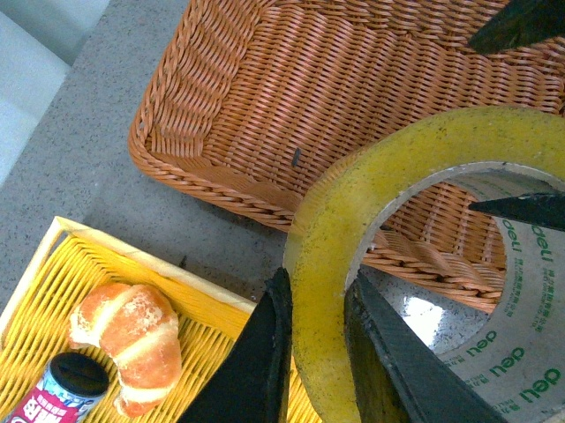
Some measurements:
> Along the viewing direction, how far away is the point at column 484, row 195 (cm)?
Approx. 13.2cm.
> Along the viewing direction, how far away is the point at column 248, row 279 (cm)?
Approx. 30.0cm.
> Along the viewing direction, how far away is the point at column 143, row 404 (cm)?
Approx. 24.4cm.
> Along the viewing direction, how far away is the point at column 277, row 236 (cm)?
Approx. 30.4cm.
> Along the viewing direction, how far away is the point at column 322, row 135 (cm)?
Approx. 30.9cm.
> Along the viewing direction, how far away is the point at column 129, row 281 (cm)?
Approx. 28.2cm.
